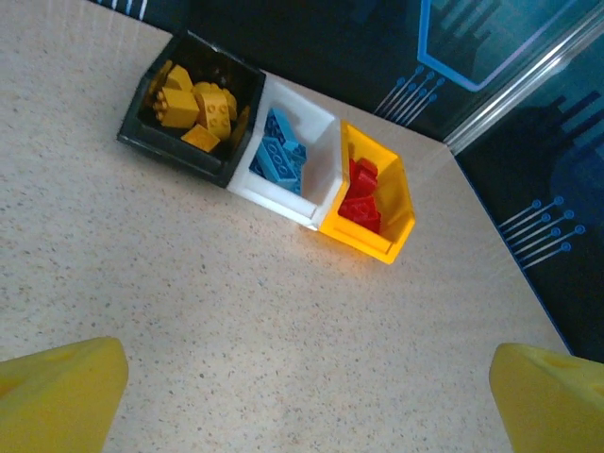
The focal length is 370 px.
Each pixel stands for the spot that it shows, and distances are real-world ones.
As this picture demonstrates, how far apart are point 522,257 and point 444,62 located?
0.461 meters

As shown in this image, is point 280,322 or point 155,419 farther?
point 280,322

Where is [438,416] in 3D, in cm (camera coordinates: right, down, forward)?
(15.9, 22.3, 42.5)

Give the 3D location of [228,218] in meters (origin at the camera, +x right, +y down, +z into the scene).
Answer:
(-0.084, -0.009, 0.421)

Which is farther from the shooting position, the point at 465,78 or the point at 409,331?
the point at 465,78

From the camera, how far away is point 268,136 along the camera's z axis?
0.492m

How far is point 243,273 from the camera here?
38.9cm

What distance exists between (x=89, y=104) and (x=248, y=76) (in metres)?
0.195

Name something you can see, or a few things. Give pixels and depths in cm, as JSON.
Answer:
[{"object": "yellow-orange bricks", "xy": [193, 105], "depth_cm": 44.3}, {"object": "blue bricks", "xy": [278, 156], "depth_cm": 45.6}, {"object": "red bricks", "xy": [360, 193], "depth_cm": 54.7}]

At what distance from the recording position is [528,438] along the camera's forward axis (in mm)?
78

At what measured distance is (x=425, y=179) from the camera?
77.6cm

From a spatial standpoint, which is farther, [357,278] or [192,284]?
[357,278]

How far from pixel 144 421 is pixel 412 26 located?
0.729m

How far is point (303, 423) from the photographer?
0.332m

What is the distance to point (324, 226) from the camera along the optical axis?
17.69 inches

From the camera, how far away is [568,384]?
0.068m

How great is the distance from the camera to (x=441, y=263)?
0.621 meters

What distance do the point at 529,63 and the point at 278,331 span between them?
843mm
